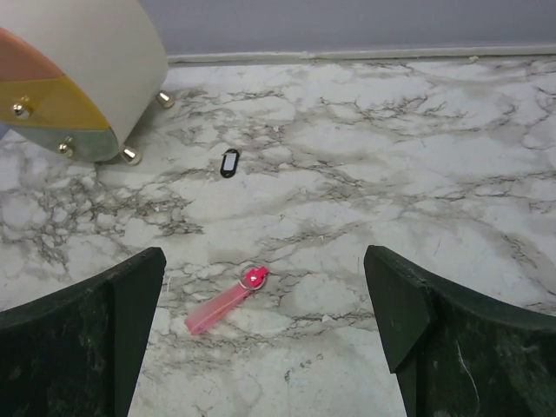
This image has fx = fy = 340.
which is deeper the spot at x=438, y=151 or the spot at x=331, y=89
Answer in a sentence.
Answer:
Of the spot at x=438, y=151 and the spot at x=331, y=89, the one sitting further away is the spot at x=331, y=89.
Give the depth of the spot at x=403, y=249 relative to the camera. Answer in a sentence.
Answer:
In this image, the depth of the spot at x=403, y=249 is roughly 0.360 m.
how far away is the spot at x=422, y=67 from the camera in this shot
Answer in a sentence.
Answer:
The range from the camera to the spot at x=422, y=67 is 0.492 m.
